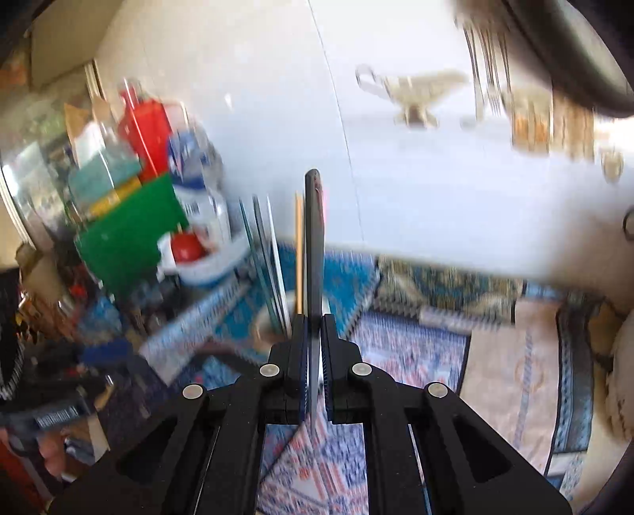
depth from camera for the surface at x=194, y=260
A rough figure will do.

It's about 0.44 m away.

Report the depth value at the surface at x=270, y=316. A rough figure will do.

It's about 0.30 m away.

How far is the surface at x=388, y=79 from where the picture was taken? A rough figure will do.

It's roughly 0.22 m from the lens.

